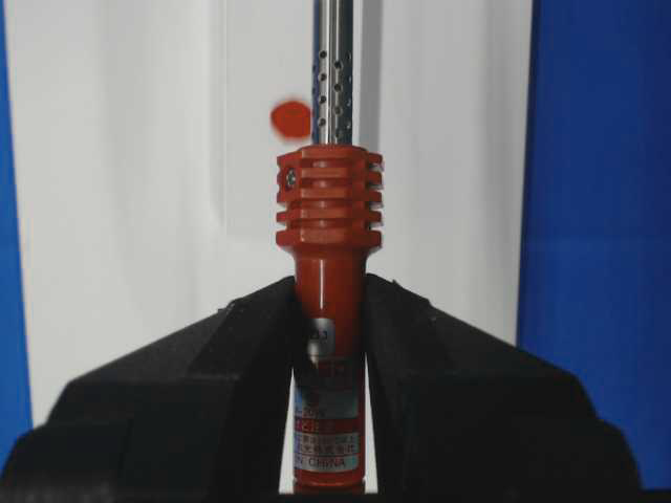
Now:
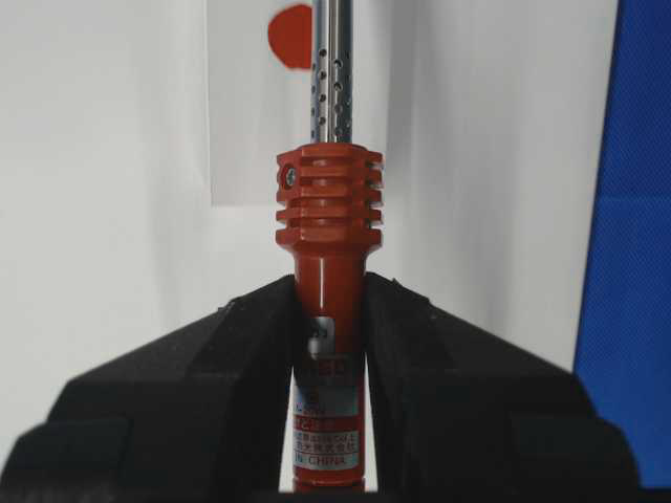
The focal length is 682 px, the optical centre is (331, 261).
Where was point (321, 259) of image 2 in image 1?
moved
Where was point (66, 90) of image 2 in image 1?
[117, 149]
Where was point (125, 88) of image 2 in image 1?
[161, 147]
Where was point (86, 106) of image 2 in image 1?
[131, 160]
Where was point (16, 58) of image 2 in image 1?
[81, 124]
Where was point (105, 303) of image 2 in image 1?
[138, 316]
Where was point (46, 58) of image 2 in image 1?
[103, 124]
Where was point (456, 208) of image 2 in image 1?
[417, 240]
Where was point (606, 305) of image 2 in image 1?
[542, 321]
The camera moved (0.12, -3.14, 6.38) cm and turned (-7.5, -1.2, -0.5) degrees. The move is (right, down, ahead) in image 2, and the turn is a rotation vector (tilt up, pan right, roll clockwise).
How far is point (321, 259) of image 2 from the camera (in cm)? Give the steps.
Match in image 1: it moved, so can't triangulate
Depth by eye ≈ 14.5 cm
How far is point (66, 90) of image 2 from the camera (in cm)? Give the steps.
Match in image 1: (117, 149)
Lens distortion: small
Without the rotation = (117, 149) rotated by (7.5, 1.2, 0.5) degrees = (128, 54)
Parallax in x = 128 - 66 = 62 px
Pixels from centre = 128 - 331 = -203 px
Depth = (focal length · move right - pixels from centre · move ahead) / parallax = (682 · 0.12 - (-203) · 6.38) / 62 = (81.84 - (-1295.14)) / 62 = 1376.98 / 62 = 22.2 cm
